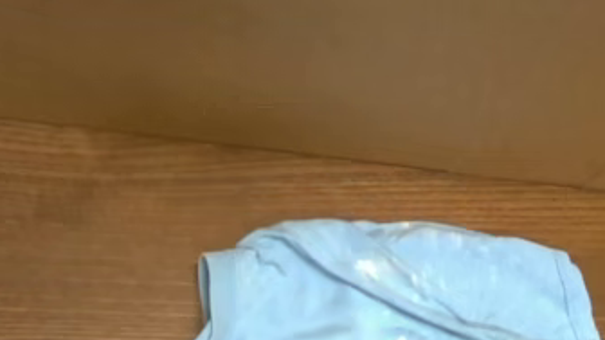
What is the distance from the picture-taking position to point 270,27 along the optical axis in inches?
14.77

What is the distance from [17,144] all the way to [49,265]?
4.00 inches

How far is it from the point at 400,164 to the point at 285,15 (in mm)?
195

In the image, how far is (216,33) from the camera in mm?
382

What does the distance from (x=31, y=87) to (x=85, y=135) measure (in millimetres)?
54

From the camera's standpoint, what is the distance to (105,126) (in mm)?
482

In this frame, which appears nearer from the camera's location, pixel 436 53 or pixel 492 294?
pixel 436 53

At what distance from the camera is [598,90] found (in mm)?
407

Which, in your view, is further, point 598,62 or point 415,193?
point 415,193

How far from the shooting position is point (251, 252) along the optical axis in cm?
43.7

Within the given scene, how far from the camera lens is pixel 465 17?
0.353m

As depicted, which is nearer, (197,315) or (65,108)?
(197,315)

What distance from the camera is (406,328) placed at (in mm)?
430

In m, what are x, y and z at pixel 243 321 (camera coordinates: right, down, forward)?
(-0.040, 0.106, 0.418)

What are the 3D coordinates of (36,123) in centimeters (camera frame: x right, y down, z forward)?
(-19.4, -3.4, 48.2)

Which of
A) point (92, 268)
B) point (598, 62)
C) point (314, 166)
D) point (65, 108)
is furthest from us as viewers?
point (314, 166)

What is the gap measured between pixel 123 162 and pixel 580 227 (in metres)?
0.399

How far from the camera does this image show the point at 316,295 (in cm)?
43.5

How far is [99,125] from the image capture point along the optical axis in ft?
1.573

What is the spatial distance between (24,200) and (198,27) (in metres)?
0.183

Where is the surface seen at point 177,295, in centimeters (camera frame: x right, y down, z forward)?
(-8.5, 8.8, 42.5)

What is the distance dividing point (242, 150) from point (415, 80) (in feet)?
0.531

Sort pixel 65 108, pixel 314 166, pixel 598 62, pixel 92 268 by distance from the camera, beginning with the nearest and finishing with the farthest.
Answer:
pixel 598 62
pixel 92 268
pixel 65 108
pixel 314 166
